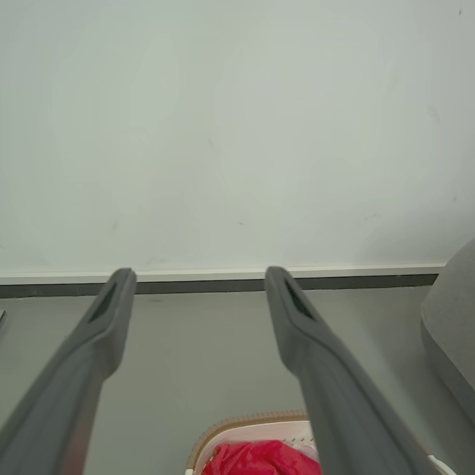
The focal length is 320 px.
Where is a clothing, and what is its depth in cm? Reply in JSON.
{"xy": [262, 458], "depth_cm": 41.0}
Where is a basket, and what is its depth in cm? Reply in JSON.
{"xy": [252, 423], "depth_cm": 40.6}
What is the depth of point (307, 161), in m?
0.644
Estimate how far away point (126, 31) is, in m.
0.507
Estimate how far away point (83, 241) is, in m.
0.720
